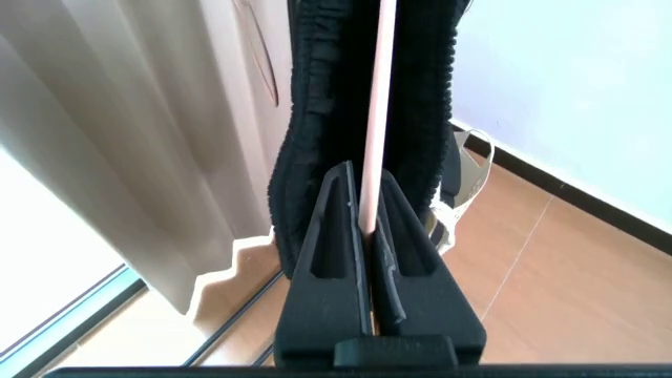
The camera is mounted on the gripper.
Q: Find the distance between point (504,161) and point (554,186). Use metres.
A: About 0.240 metres.
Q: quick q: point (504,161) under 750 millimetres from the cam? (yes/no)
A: No.
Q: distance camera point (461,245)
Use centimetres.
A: About 135.9 centimetres.
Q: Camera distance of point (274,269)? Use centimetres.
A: About 129.2 centimetres.
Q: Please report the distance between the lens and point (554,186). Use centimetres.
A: About 150.7 centimetres.
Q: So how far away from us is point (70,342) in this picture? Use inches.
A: About 42.8 inches.
